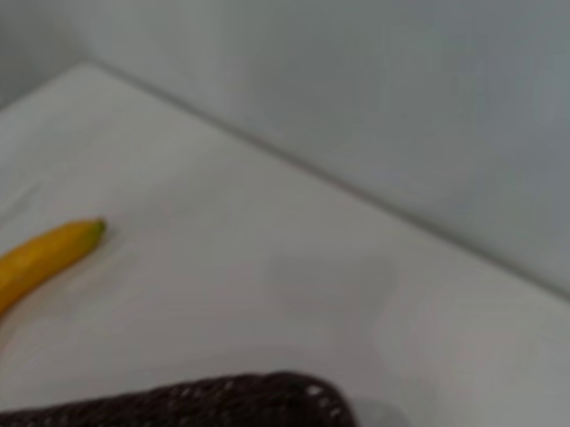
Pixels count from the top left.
In this picture, how far from the camera is the surface at column 554, row 322 (cm)? Answer in JSON.
Answer:
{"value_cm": 39.0}
Could you estimate how far the banana @ column 41, row 258 is from the camera (cm)? Answer in JSON.
Answer:
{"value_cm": 47.7}
The banana @ column 41, row 258 to the surface at column 554, row 322, how far (cm)? Answer in JSON.
Answer:
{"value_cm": 41.2}
Estimate depth: the surface at column 353, row 221. Report lengths in cm. Answer in JSON.
Answer:
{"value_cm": 47.5}
Looking at this photo, what's the depth of the surface at column 490, row 262 (cm)? Answer in JSON.
Answer:
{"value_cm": 43.4}
